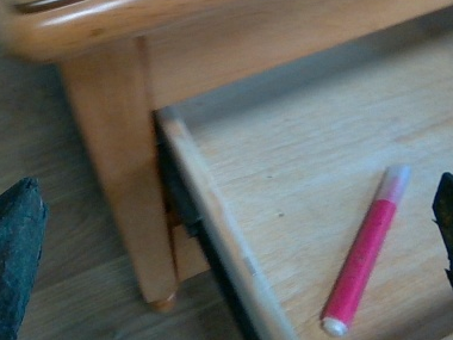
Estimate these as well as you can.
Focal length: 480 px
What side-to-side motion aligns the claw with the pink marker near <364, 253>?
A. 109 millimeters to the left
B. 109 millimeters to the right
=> B
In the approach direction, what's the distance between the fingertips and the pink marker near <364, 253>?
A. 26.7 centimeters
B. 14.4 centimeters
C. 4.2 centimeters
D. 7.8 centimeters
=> B
